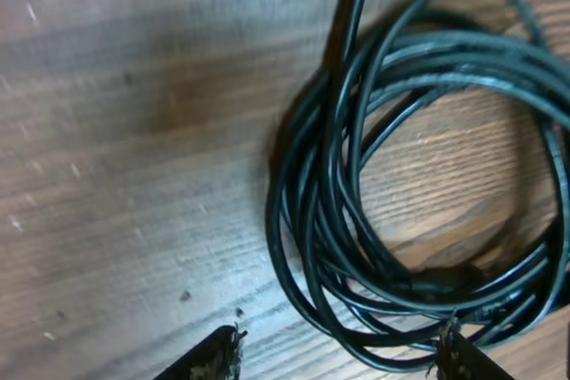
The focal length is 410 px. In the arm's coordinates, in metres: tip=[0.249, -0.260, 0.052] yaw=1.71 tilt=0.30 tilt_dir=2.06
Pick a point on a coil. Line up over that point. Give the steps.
Coil: at (295, 212)
Where the gripper would land: (302, 254)
Error right in the picture ≈ -0.002 m
Error up in the picture ≈ 0.013 m
Picture right, in the arm's axes = (cos(yaw), sin(yaw)) = (cos(1.71), sin(1.71)) = (-0.139, 0.990)
Picture up, in the arm's axes = (-sin(yaw), cos(yaw)) = (-0.990, -0.139)
Move = error right × picture right + error up × picture up = -0.002 × (-0.139, 0.990) + 0.013 × (-0.990, -0.139) = (-0.013, -0.004) m
Target = tip + move = (0.249, -0.260) + (-0.013, -0.004) = (0.236, -0.264) m
Distance to move = √((-0.013)² + (-0.004)²) = 0.014 m
Lined up before the move (within 0.02 m)? 0.014 < 0.02, so yes
